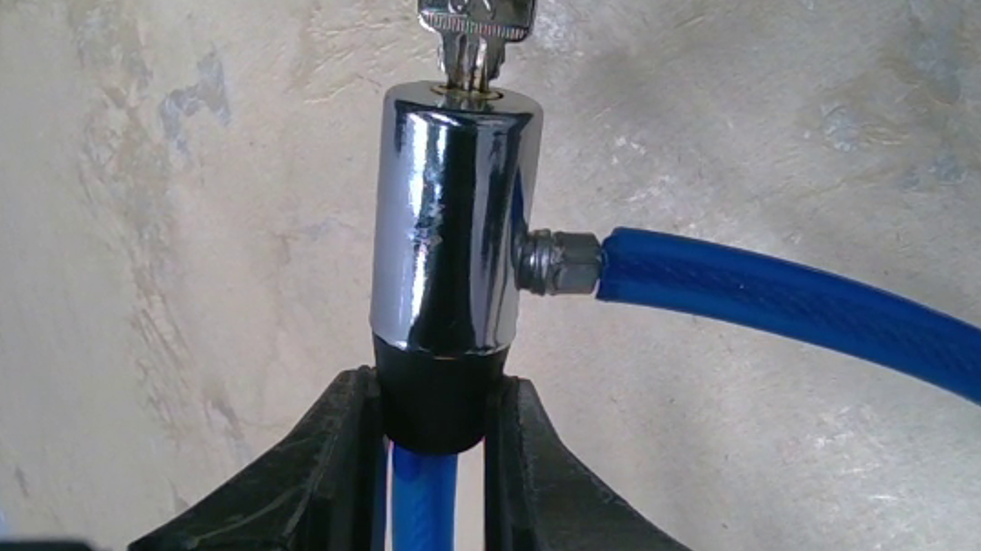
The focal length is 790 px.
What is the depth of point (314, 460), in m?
0.10
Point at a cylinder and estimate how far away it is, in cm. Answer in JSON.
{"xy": [458, 135], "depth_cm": 11.0}
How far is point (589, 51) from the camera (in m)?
0.23
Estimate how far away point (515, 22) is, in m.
0.12
